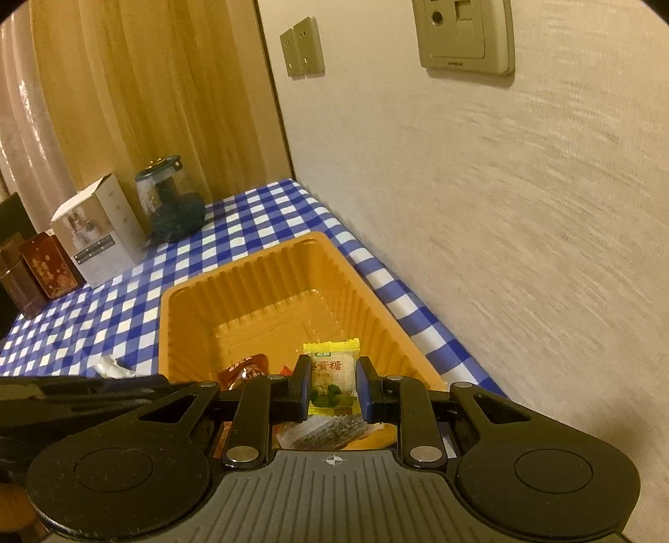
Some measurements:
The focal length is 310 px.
measured distance pixel 490,329 to the yellow candy located at 333,376	167 mm.
pixel 126,176 depth estimate	547 mm.
farther from viewpoint pixel 416,219 vs the yellow candy located at 333,376	Pixel 416,219.
